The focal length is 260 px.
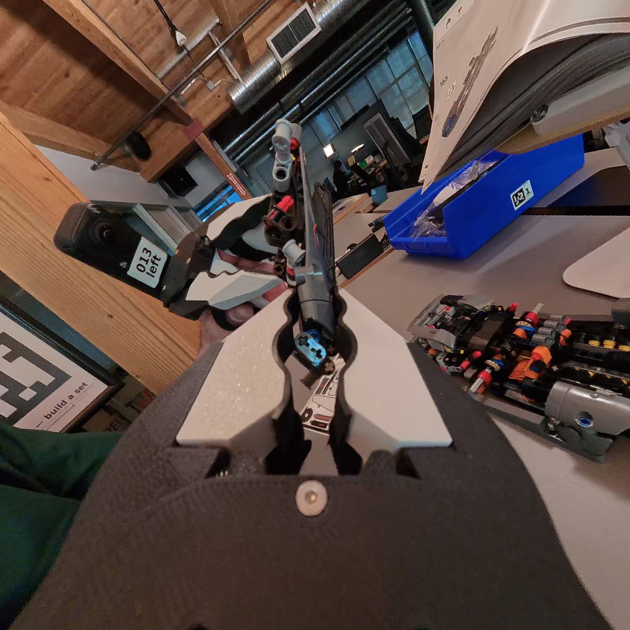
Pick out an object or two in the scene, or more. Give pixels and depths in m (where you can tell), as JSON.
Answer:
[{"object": "long lego chassis", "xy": [532, 358]}, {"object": "grey desk", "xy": [477, 269], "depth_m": 0.414}, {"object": "blue bin", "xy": [484, 211], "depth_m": 0.430}, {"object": "black-and-grey lego sub-assembly", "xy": [315, 259], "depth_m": 0.114}]

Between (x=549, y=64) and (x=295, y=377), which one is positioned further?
(x=295, y=377)

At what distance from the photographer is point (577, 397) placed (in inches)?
6.52

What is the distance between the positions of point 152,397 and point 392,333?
3151 mm

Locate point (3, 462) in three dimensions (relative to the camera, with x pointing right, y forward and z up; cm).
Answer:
(-31.5, 26.7, -14.9)

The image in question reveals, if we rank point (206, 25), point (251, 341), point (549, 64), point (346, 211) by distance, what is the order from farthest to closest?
point (206, 25) → point (346, 211) → point (549, 64) → point (251, 341)

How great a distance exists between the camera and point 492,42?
0.242 m

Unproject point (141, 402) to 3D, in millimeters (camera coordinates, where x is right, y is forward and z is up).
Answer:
(-1711, 2612, -864)

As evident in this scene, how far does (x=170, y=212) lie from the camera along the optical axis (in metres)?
4.771

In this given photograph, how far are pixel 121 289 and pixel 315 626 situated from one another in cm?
71.0

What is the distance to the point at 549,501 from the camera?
173mm

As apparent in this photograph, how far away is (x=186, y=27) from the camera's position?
127.85 inches

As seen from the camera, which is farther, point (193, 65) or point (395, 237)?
point (193, 65)

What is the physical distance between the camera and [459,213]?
1.367 feet

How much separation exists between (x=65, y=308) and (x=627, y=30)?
86.5 centimetres

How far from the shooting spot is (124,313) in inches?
23.87

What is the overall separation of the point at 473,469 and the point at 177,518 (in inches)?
2.36

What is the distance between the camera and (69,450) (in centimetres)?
32.1
